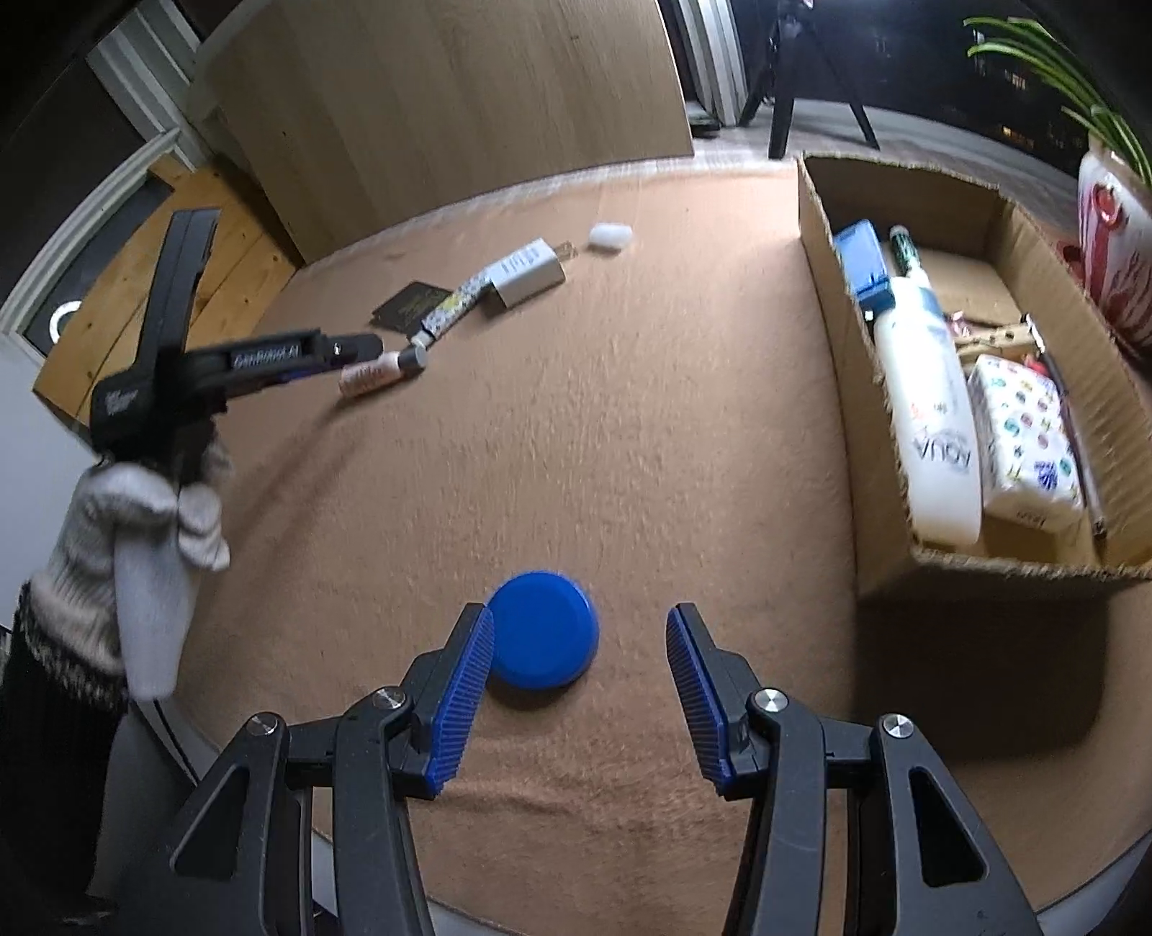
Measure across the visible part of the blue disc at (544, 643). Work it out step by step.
True size ≈ 4.9 cm
Edge pixels: (541, 571), (547, 688)
Apparent size = √((547 - 541)² + (688 - 571)²) = 117 px
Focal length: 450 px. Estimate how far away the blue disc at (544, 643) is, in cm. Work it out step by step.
Distance = focal length · true size / apparent size = 450 · 4.9 / 117 = 18.8 cm
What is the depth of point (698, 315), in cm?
23.3
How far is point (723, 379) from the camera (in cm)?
21.1
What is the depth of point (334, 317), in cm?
37.8
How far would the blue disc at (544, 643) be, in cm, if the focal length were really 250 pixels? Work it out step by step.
Distance = focal length · true size / apparent size = 250 · 4.9 / 117 = 10.5 cm
